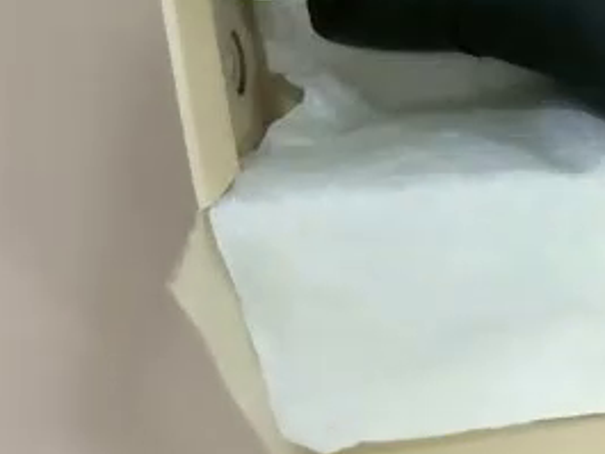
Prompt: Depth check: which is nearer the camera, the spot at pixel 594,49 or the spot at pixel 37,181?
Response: spot at pixel 594,49

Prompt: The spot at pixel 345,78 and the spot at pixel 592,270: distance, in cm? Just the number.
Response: 13.6

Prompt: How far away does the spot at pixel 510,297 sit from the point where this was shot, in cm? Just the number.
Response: 33.1

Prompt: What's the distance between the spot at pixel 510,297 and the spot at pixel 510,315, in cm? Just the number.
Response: 1.6

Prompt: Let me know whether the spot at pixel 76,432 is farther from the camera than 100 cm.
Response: No.

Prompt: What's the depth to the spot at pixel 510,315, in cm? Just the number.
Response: 34.3

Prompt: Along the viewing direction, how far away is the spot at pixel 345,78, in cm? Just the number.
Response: 36.3

